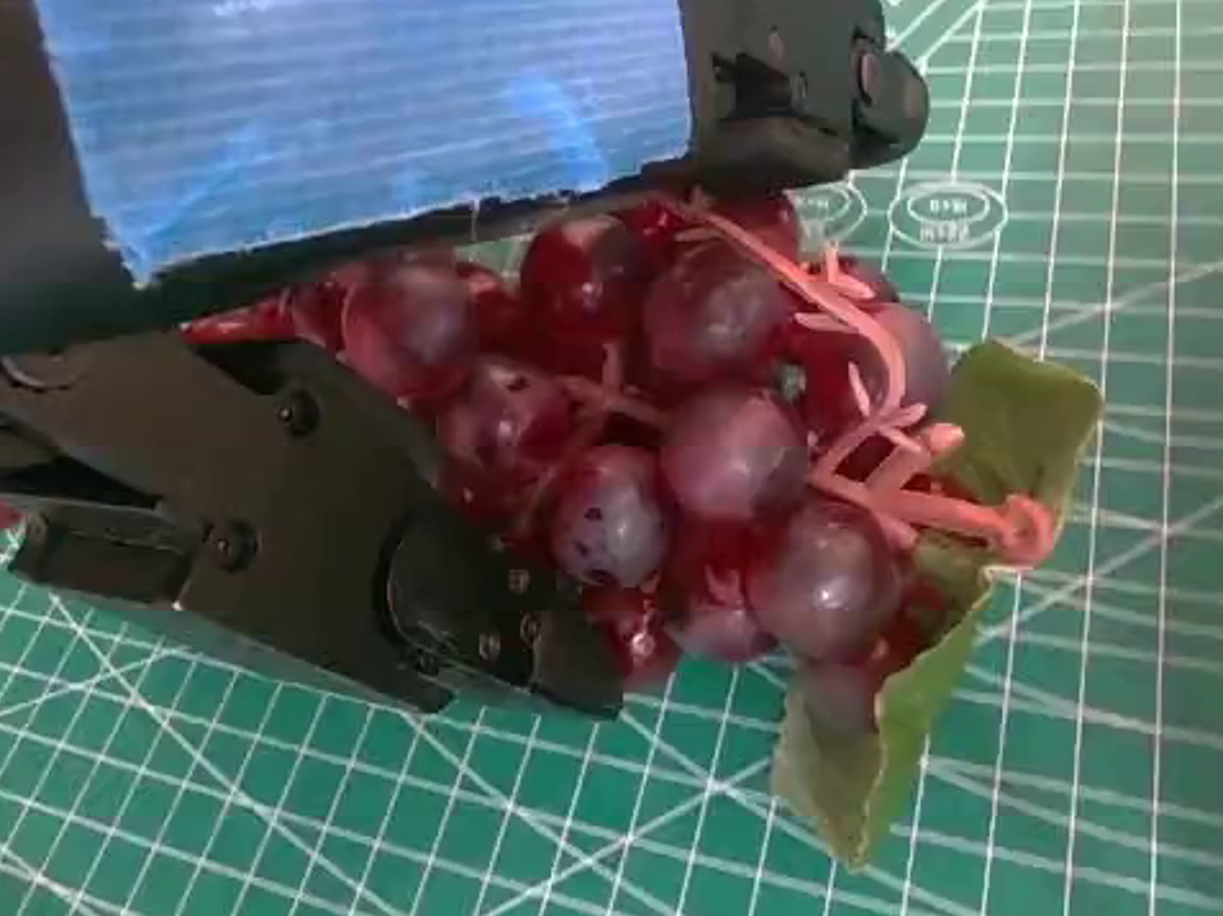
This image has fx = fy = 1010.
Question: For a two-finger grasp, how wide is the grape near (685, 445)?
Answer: 1.6 cm

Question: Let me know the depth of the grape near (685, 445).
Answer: 11.3 cm

